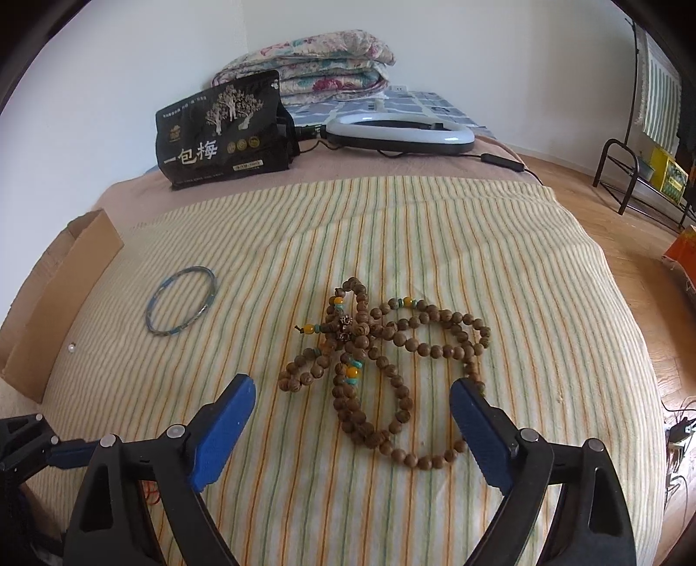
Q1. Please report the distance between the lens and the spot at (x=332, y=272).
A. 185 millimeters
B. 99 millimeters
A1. A. 185 millimeters

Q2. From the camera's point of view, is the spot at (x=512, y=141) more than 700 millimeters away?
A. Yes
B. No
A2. A. Yes

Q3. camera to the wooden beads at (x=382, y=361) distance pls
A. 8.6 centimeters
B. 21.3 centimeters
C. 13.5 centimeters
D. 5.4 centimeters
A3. C. 13.5 centimeters

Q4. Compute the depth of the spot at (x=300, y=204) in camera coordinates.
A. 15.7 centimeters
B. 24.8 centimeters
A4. B. 24.8 centimeters

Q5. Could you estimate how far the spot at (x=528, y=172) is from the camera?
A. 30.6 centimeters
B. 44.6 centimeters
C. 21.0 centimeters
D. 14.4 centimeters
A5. A. 30.6 centimeters

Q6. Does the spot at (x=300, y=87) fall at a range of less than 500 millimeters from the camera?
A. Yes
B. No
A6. B. No

